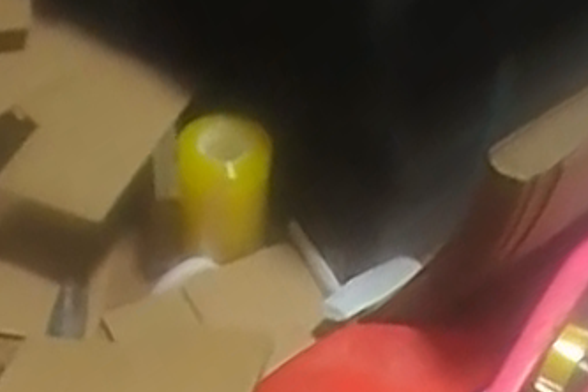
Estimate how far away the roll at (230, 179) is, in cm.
73.8
